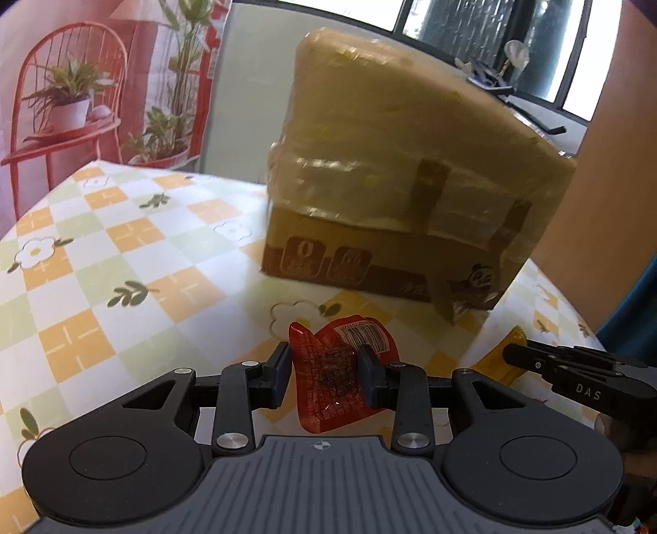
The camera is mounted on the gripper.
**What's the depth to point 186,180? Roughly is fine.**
Point 186,180 lies at roughly 41 centimeters from the camera.

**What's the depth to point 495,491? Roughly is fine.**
Point 495,491 lies at roughly 4 centimeters from the camera.

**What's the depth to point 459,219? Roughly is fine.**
Point 459,219 lies at roughly 26 centimeters from the camera.

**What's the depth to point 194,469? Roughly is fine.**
Point 194,469 lies at roughly 5 centimeters from the camera.

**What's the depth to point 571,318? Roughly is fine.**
Point 571,318 lies at roughly 42 centimeters from the camera.

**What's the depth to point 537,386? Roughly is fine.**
Point 537,386 lies at roughly 27 centimeters from the camera.

